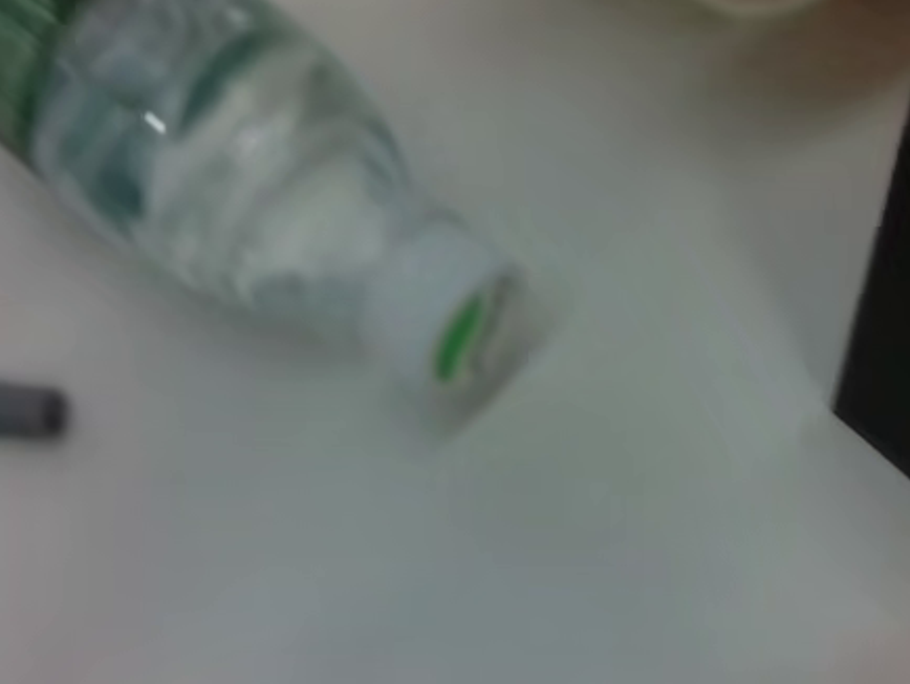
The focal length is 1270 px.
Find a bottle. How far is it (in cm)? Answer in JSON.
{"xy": [233, 168], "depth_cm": 24.8}
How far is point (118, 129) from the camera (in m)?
0.242
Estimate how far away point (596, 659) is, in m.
0.251
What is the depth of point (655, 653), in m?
0.250
